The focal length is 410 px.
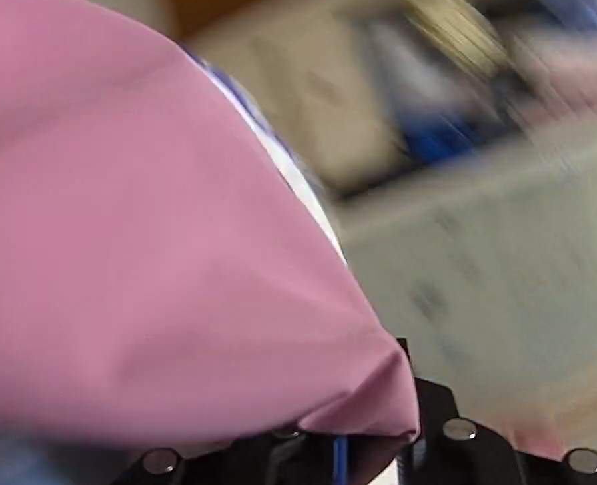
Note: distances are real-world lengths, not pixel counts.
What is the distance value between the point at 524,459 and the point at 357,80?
1.084 meters

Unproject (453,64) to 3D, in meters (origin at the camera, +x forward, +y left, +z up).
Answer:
(0.967, -0.398, 0.480)

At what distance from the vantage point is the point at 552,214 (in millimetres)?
931

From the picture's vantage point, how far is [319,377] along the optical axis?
0.079 meters

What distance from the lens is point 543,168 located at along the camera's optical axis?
90.8cm

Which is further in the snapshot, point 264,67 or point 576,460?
point 264,67

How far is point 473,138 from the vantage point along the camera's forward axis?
1.009 m

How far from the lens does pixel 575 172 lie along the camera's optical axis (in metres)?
0.887

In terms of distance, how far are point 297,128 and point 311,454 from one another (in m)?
1.076

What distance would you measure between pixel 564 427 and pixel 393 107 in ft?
3.937

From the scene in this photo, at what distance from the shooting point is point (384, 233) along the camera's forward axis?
104.8 cm

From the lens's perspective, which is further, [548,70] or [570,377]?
[570,377]

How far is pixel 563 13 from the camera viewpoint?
0.928 metres

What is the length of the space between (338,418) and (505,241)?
1049mm

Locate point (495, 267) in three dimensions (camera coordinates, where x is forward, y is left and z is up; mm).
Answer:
(1003, -521, -68)

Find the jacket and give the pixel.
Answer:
(89,222)

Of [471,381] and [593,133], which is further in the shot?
[471,381]

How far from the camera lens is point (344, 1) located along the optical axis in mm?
923
